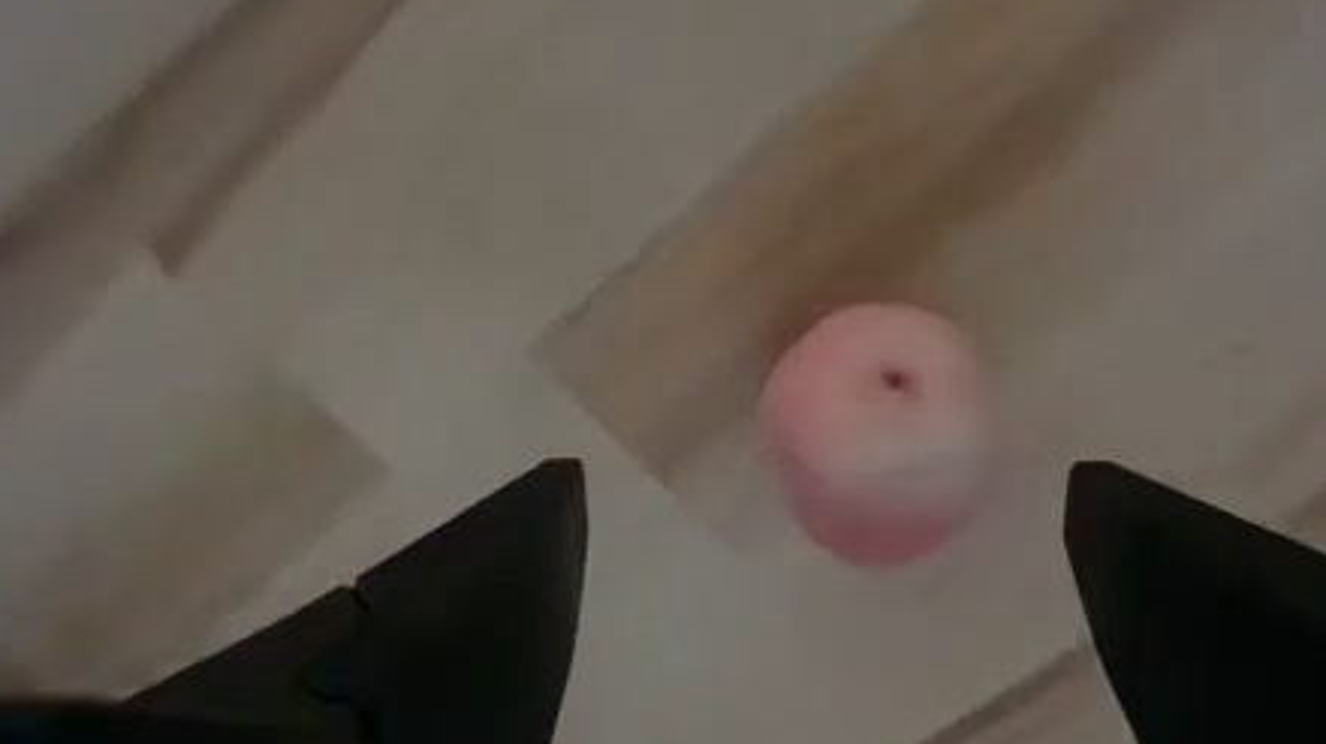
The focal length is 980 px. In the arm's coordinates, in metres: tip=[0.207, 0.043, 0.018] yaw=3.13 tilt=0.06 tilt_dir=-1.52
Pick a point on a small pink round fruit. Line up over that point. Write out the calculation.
Small pink round fruit: pixel (899, 387)
Where the gripper would land: (816, 429)
Offset right in the picture: about 0.008 m
Offset up in the picture: about 0.012 m
Picture right, in the arm's axes = (cos(yaw), sin(yaw)) = (cos(3.13), sin(3.13)) = (-1.000, 0.012)
Picture up, in the arm's axes = (-sin(yaw), cos(yaw)) = (-0.012, -1.000)
Move = offset right * picture right + offset up * picture up = 0.008 * (-1.000, 0.012) + 0.012 * (-0.012, -1.000) = (-0.008, -0.012) m
Goal = tip + move = (0.207, 0.043) + (-0.008, -0.012) = (0.199, 0.031) m
Length of the move = sqrt((-0.008)^2 + (-0.012)^2) = 0.014 m
Lined up before the move (within 0.02 m)? 0.014 < 0.02, so yes
